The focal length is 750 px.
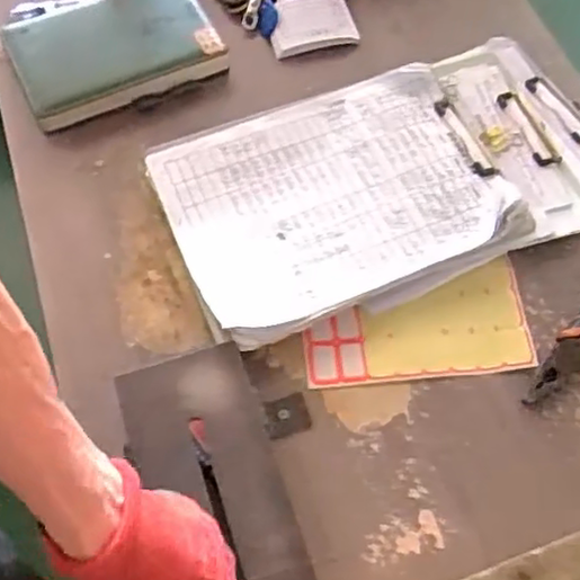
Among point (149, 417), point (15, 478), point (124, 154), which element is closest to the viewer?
point (15, 478)

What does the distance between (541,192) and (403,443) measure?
0.895ft

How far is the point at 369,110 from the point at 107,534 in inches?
18.35

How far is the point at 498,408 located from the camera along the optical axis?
62.2cm

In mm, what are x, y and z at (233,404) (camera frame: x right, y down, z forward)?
(-43, 88, 586)

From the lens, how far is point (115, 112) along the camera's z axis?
762mm

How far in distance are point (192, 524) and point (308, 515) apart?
6.12 inches

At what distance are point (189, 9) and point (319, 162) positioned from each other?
9.26 inches

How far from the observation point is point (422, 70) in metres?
0.727

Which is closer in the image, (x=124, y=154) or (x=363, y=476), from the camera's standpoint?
(x=363, y=476)

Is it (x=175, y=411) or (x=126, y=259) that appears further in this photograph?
(x=126, y=259)

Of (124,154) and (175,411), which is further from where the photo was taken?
(124,154)

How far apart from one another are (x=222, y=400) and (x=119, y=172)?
27.1 centimetres

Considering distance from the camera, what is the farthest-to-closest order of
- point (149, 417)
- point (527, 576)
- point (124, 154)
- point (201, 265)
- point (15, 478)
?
point (124, 154), point (201, 265), point (149, 417), point (527, 576), point (15, 478)

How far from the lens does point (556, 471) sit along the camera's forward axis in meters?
0.597

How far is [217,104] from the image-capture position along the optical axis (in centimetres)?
76.8

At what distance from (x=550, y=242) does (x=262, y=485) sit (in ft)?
1.108

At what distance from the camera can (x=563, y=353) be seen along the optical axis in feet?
2.076

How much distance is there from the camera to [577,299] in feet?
2.155

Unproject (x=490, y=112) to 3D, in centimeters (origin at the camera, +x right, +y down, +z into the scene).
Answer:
(19.8, -17.6, 73.5)

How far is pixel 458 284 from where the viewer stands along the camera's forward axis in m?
0.668

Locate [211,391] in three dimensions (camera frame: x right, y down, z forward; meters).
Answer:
(-0.060, 0.078, 0.584)

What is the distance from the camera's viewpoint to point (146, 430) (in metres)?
0.567
